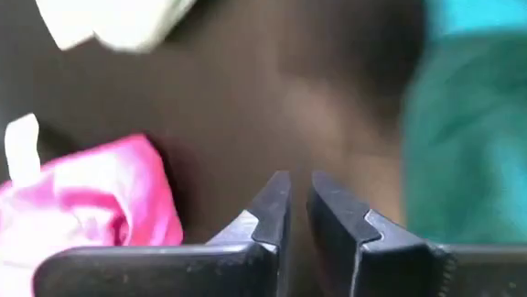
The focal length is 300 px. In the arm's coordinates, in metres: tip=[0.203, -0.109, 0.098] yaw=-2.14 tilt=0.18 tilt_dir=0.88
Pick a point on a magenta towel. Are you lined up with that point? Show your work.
Magenta towel: at (97, 202)
Where the gripper would land: (313, 109)
Offset right in the picture ~ -0.154 m
Offset up in the picture ~ -0.067 m
Picture right, in the arm's axes = (cos(yaw), sin(yaw)) = (cos(-2.14), sin(-2.14)) = (-0.539, -0.842)
Picture up, in the arm's axes = (-sin(yaw), cos(yaw)) = (0.842, -0.539)
Move = offset right * picture right + offset up * picture up = -0.154 * (-0.539, -0.842) + (-0.067) * (0.842, -0.539) = (0.027, 0.166) m
Goal = tip + move = (0.203, -0.109) + (0.027, 0.166) = (0.230, 0.057) m
Length of the move = sqrt(0.027**2 + 0.166**2) = 0.168 m
Lined up (within 0.02 m)? 0.168 >= 0.02, so no
